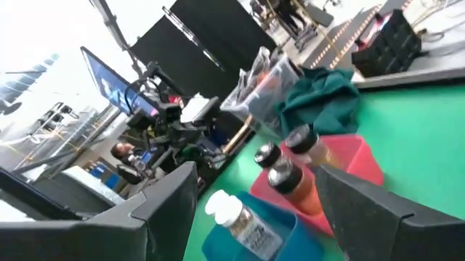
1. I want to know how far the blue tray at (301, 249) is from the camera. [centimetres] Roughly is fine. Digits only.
29
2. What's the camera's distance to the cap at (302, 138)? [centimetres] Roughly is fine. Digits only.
34
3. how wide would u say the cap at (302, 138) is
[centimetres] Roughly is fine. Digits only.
4
